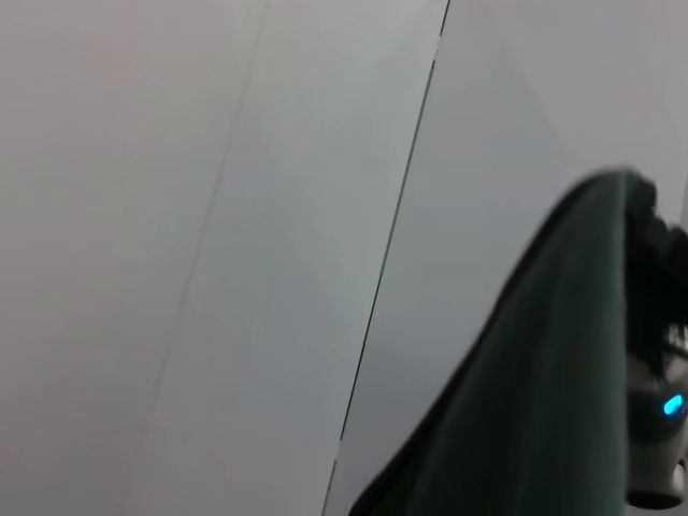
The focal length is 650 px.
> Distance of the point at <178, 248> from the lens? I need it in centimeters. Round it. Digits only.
64
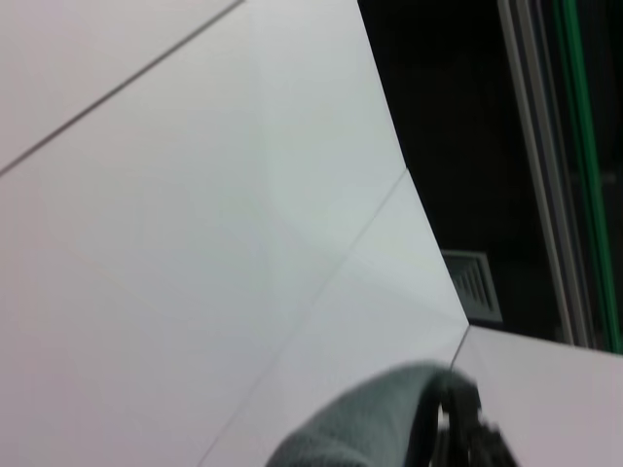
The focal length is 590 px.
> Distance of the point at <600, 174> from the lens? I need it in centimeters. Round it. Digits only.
216
